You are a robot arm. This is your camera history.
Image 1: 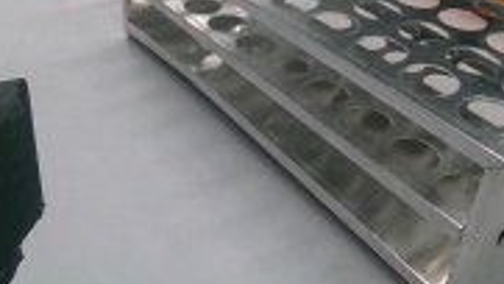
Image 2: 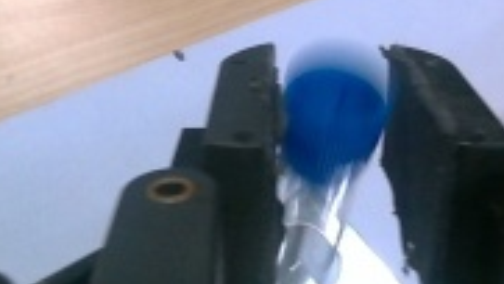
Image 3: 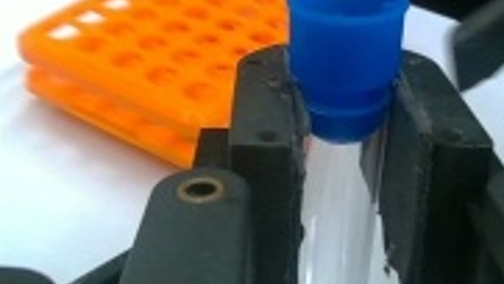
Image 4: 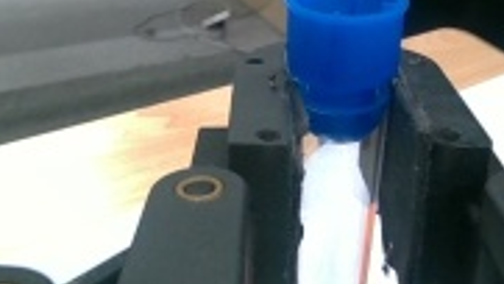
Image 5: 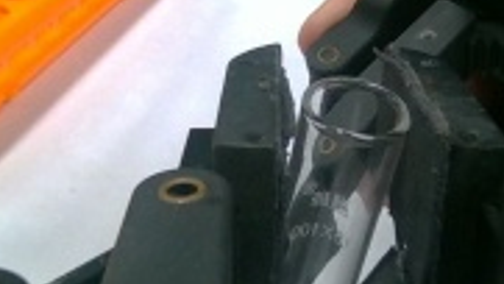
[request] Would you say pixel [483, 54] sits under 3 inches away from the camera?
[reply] Nope
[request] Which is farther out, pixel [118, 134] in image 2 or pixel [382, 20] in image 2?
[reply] Pixel [382, 20] in image 2, I'd say.
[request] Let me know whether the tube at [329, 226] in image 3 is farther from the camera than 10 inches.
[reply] Nope
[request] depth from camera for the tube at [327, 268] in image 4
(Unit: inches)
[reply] Close to 4.1 inches.
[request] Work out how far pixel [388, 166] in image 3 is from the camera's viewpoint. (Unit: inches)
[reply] Roughly 3.8 inches.
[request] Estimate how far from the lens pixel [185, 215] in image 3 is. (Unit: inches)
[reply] Roughly 2.7 inches from the viewpoint.
